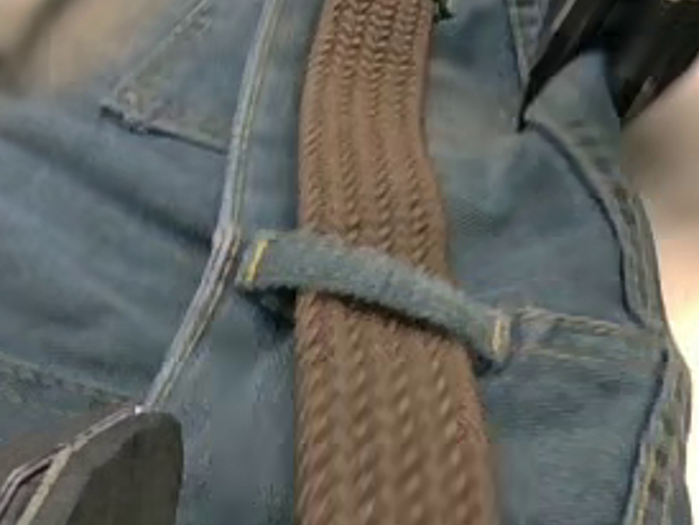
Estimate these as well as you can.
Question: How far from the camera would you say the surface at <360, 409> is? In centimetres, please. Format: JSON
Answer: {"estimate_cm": 20.0}

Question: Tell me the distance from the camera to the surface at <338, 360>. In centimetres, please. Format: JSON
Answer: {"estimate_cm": 20.7}

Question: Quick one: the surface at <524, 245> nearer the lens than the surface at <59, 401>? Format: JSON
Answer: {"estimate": false}

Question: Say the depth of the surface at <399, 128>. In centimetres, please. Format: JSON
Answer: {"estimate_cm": 27.6}

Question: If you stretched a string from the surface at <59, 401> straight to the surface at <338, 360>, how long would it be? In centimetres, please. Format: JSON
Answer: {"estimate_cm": 5.9}

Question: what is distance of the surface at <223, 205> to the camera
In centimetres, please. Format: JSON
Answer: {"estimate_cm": 25.1}

